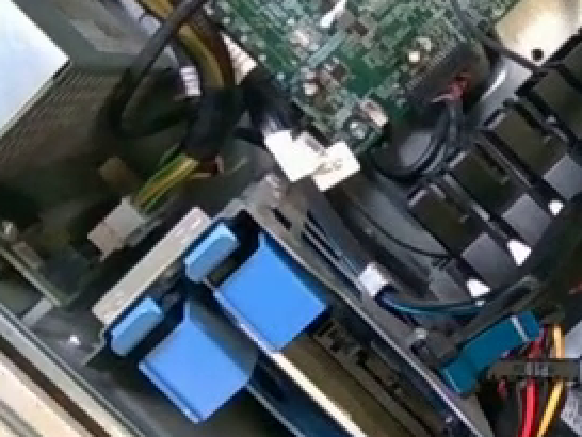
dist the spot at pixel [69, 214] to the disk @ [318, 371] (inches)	4
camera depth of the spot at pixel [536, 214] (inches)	12
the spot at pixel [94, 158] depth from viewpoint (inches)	14
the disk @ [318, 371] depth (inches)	10
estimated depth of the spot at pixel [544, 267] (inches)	9
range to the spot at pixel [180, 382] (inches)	10
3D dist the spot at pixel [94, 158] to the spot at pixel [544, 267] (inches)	8
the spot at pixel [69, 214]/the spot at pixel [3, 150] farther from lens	spot at pixel [69, 214]
